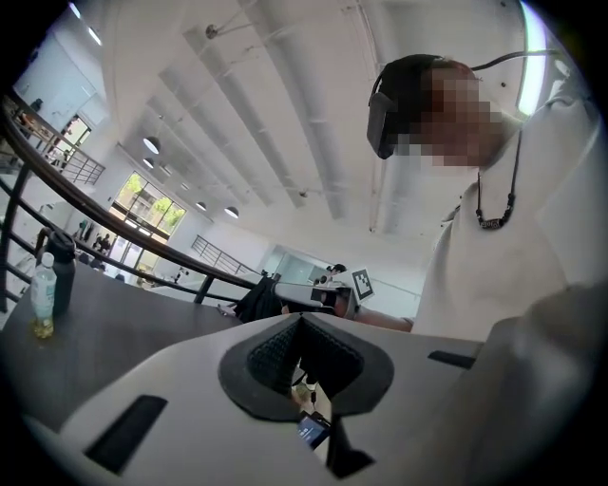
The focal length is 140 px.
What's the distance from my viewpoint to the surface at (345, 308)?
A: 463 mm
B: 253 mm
B
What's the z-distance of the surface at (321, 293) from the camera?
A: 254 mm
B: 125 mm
A
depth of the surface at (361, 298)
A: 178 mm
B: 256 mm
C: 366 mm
B
